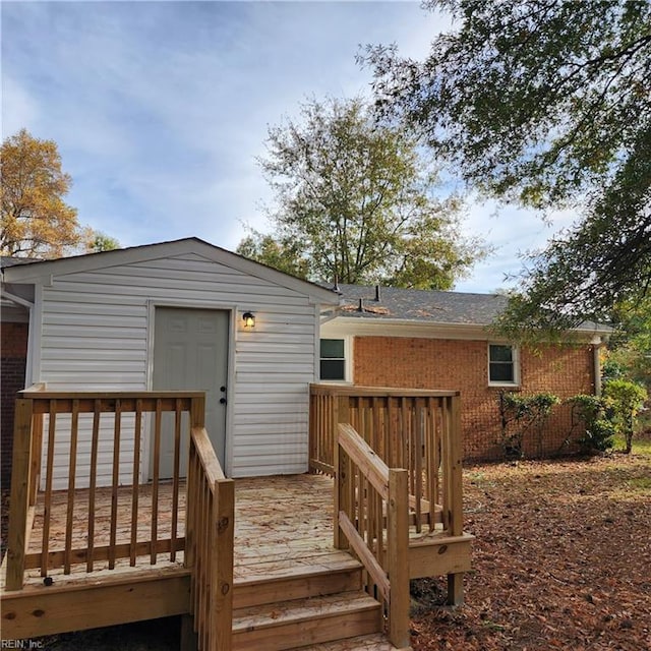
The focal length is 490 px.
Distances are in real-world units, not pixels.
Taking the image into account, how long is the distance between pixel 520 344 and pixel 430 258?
14.3m

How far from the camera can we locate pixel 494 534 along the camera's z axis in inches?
224

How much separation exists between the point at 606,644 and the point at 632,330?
37.8 ft

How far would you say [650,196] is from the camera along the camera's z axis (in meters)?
5.84

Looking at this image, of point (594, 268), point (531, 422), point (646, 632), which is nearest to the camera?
point (646, 632)

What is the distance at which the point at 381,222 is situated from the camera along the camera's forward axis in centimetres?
2247

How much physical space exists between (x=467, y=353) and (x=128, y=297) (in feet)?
23.6

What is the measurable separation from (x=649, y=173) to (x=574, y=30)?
6.06ft

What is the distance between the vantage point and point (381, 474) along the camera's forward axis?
3.16 metres

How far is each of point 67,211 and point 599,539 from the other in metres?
24.8

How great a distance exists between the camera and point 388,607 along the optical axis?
301 centimetres

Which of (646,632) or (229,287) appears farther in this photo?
(229,287)

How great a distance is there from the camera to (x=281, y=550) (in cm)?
358

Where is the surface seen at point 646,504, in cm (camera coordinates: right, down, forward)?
(460, 256, 697)

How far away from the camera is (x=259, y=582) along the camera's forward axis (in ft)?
10.1

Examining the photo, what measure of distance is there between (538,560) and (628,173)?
4.48 meters

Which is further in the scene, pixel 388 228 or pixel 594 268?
pixel 388 228

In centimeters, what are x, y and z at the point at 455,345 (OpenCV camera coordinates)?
(277, 42, 1039)

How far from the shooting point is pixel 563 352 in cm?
1120

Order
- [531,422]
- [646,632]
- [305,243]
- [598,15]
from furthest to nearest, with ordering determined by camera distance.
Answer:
[305,243], [531,422], [598,15], [646,632]

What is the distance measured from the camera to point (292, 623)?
2.95 metres

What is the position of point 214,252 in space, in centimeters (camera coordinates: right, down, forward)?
(-142, -93, 620)

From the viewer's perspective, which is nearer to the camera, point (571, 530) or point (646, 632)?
point (646, 632)
